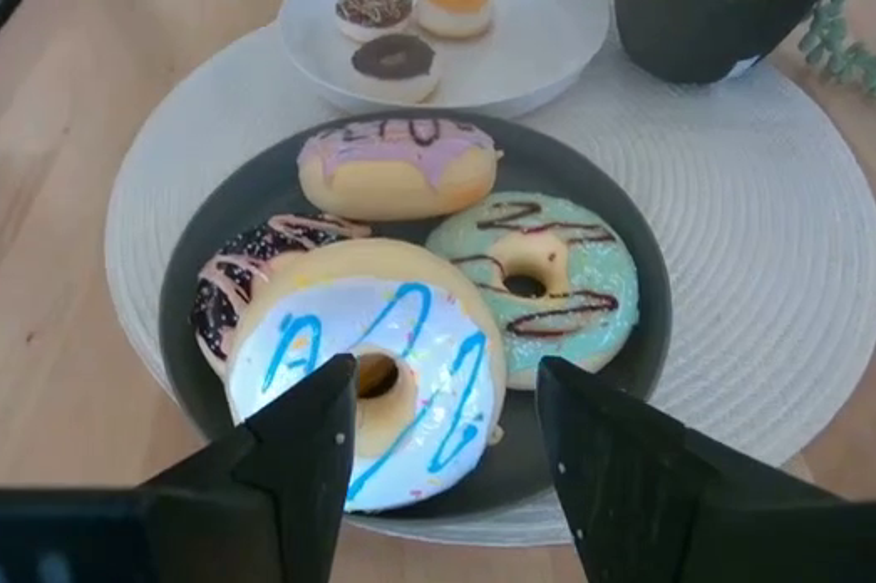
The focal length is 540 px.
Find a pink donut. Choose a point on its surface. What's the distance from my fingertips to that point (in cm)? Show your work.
Where the fingertips would meet: pixel (450, 392), depth: about 10.9 cm
Pink donut: pixel (397, 168), depth: about 20.2 cm
Ahead = object depth - fingertip depth = 20.2 - 10.9 = 9.3 cm
Right of the fingertips: about -1.1 cm
Down from the fingertips: about -6.8 cm
Total distance = sqrt(ahead^2 + right^2 + down^2) = sqrt(9.3^2 + (-1.1)^2 + (-6.8)^2) = 11.6 cm
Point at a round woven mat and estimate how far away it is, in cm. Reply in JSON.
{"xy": [803, 252], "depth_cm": 23.3}
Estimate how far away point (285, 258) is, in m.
0.198
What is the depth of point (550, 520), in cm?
17.4
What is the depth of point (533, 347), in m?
0.175
